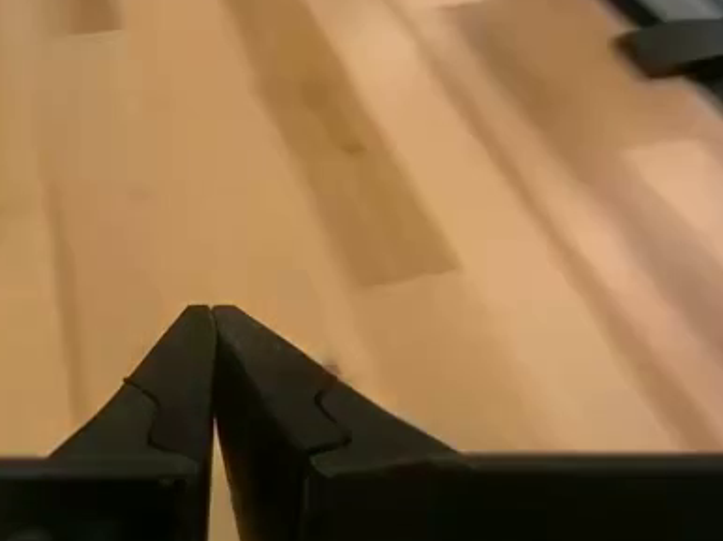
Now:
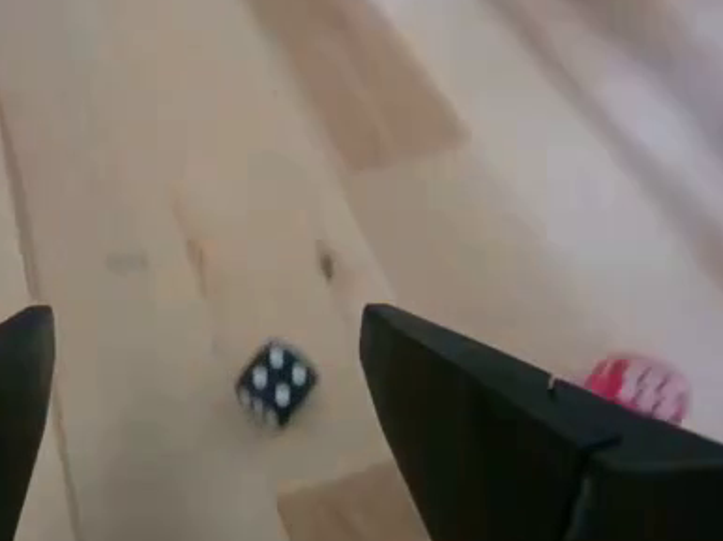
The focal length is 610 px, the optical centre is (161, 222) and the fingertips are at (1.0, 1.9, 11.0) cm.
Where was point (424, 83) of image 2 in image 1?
[422, 211]
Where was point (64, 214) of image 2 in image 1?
[104, 302]
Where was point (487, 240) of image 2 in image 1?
[474, 361]
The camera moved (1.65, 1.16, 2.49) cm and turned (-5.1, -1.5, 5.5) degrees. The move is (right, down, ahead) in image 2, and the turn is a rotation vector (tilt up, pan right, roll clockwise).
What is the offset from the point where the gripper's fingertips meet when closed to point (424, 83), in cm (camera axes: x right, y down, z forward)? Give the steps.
Match in image 1: (422, 211)
Lens distortion: small
Corrected for the turn = (422, 211) rotated by (5.1, 1.5, -5.5) degrees = (438, 130)
Parallax in y = 130 - 83 = 47 px
Pixels from centre = 130 - 222 = -92 px
Depth = (focal length · move down - pixels from centre · move ahead) / parallax = (610 · 1.16 - (-92) · 2.49) / 47 = (707.6 - (-229.08)) / 47 = 936.68 / 47 = 19.9 cm
Right of the camera = (x - centre x) · depth / focal length = (424 - 161) · 19.9 / 610 = 8.6 cm
Down from the camera = (y - centre y) · depth / focal length = (83 - 222) · 19.9 / 610 = -4.5 cm
Offset = (right, down, depth) - fingertips = (8.6, -4.5, 19.9) - (1.0, 1.9, 11.0) = (7.6, -6.4, 8.9) cm
If I closed now, would that point be between the fingertips? no
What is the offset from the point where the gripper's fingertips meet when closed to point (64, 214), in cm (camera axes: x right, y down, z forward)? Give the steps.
Match in image 1: (104, 302)
Lens distortion: small
Corrected for the turn = (104, 302) rotated by (5.1, 1.5, -5.5) degrees = (126, 252)
Parallax in x = 126 - 64 = 62 px
Pixels from centre = 126 - 161 = -35 px
Depth = (focal length · move right - pixels from centre · move ahead) / parallax = (610 · 1.65 - (-35) · 2.49) / 62 = (1006.5 - (-87.15)) / 62 = 1093.65 / 62 = 17.6 cm
Right of the camera = (x - centre x) · depth / focal length = (64 - 161) · 17.6 / 610 = -2.8 cm
Down from the camera = (y - centre y) · depth / focal length = (214 - 222) · 17.6 / 610 = -0.2 cm
Offset = (right, down, depth) - fingertips = (-2.8, -0.2, 17.6) - (1.0, 1.9, 11.0) = (-3.8, -2.1, 6.6) cm
If I closed now, would that point be between the fingertips? no
